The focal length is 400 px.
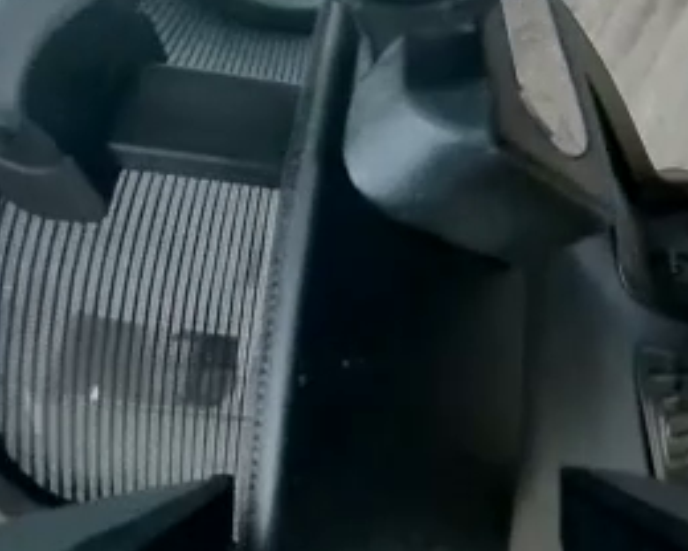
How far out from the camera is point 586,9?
1.16 meters

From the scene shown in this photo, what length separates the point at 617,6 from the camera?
101.9cm

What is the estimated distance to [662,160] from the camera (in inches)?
33.45

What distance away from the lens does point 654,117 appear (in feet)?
2.89

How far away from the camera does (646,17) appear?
909 mm

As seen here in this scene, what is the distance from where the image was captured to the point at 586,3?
1158 mm
